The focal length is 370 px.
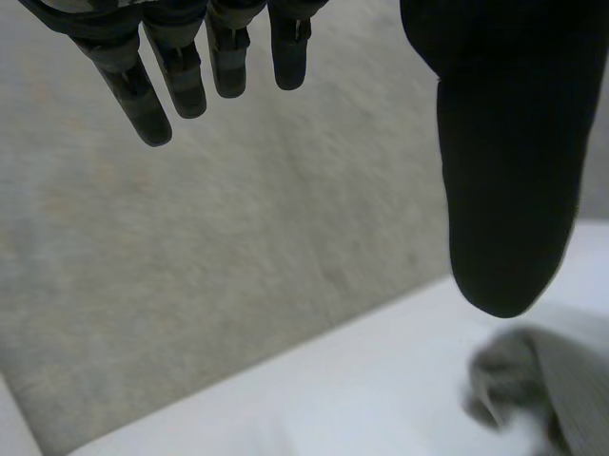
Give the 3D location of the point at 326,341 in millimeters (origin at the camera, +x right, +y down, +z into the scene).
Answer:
(42, 217, 733)

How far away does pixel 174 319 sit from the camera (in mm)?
688

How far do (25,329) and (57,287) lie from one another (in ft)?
0.279

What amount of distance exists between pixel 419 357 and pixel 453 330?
0.087 m

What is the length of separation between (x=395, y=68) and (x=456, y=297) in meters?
0.486

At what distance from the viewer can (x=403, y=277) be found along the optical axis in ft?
2.680

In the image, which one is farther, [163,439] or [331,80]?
[331,80]

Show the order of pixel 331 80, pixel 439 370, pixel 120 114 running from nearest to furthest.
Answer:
pixel 439 370
pixel 120 114
pixel 331 80

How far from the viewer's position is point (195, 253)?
2.269 ft

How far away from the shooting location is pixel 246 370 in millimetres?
725

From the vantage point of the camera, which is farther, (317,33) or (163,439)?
(317,33)

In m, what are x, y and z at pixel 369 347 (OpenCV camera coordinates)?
(0.113, 0.205, 0.658)

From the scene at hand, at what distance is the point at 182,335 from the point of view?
0.694 meters

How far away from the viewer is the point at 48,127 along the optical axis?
612 mm

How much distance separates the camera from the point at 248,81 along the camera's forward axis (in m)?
0.697

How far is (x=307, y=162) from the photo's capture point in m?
0.740

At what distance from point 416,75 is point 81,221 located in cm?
71.4

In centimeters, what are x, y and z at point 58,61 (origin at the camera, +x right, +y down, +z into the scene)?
(-40.7, -28.1, 61.0)

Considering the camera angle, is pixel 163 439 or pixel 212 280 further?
pixel 212 280

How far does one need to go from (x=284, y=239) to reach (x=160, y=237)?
229 millimetres

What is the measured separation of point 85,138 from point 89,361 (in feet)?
1.278

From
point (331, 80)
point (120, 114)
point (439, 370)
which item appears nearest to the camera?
point (439, 370)

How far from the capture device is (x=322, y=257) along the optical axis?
29.98 inches
